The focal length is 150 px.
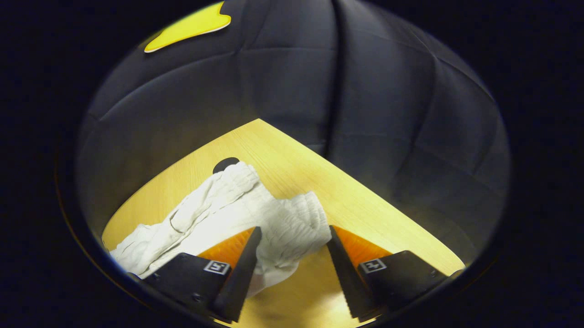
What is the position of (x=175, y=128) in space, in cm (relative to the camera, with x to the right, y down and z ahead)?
(-24.0, -9.2, 21.5)

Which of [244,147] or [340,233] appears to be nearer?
[340,233]

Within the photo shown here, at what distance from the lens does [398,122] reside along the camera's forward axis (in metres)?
0.311

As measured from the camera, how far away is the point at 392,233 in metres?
0.129

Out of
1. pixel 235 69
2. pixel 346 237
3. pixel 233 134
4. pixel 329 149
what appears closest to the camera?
pixel 346 237

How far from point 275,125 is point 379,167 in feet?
1.174

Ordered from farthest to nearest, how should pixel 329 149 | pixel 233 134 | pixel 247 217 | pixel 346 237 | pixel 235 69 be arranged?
pixel 329 149
pixel 233 134
pixel 235 69
pixel 247 217
pixel 346 237

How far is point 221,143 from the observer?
11.33 inches

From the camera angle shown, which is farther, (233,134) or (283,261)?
(233,134)

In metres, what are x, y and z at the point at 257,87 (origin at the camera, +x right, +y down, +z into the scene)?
(-0.082, -0.209, 0.280)

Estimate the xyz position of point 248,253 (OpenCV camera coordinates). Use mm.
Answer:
(-33, 74, 89)

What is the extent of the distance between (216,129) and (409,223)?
1.333ft

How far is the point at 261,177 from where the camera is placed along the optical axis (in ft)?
0.687

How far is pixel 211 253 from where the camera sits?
0.077 m

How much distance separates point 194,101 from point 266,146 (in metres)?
0.187

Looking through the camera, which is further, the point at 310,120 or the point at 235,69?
the point at 310,120

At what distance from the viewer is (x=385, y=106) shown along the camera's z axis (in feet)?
0.983

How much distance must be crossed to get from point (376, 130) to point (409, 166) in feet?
0.619

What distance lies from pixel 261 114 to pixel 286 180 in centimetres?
23.2

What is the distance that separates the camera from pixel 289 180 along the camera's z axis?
202mm

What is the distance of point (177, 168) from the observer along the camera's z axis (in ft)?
0.802

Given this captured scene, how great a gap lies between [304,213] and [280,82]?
1.078 feet

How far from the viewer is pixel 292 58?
0.826ft
